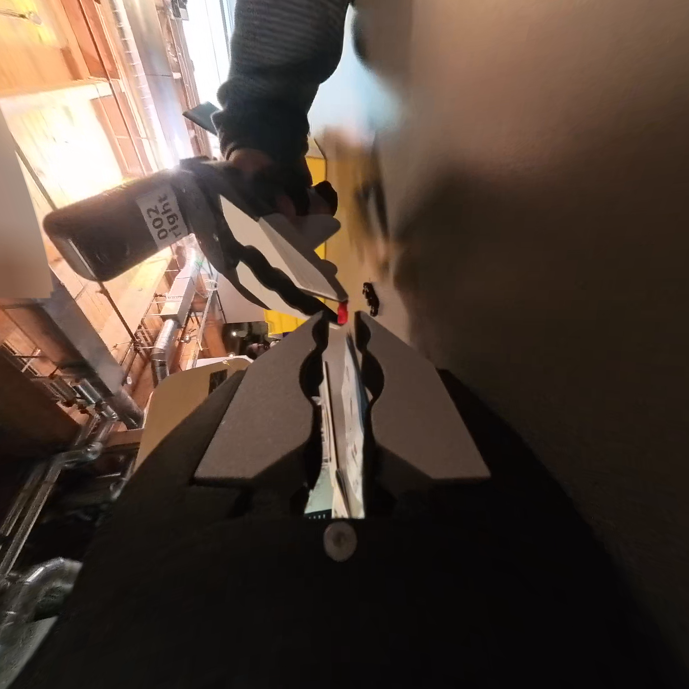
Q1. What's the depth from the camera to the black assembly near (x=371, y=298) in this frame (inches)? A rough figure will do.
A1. 7 inches

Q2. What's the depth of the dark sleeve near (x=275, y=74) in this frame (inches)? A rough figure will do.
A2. 8 inches

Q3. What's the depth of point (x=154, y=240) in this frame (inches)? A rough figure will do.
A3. 8 inches

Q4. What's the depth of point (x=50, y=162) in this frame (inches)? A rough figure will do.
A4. 130 inches

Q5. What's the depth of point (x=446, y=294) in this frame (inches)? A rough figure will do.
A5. 4 inches

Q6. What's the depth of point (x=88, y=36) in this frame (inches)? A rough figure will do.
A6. 147 inches

